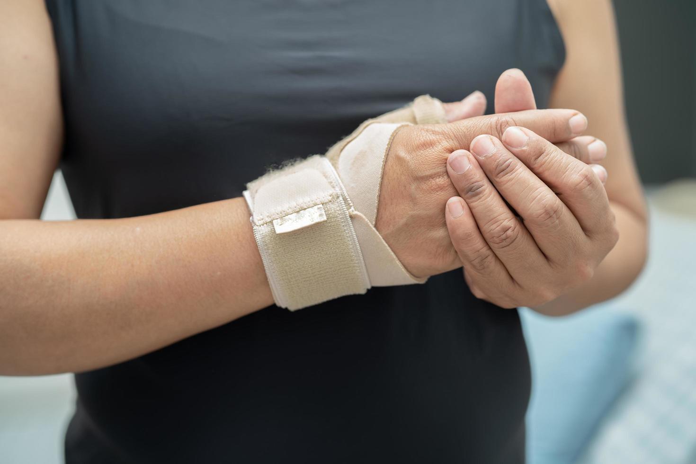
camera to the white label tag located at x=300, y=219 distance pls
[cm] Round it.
41 centimeters.
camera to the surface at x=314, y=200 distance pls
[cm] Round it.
41 centimeters.
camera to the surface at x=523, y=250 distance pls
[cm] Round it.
41 centimeters.
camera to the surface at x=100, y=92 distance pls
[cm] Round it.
43 centimeters.
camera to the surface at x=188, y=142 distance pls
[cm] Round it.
44 centimeters.
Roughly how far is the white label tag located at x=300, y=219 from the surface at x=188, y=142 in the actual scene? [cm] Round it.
8 centimeters.
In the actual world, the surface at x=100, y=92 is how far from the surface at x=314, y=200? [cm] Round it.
13 centimeters.
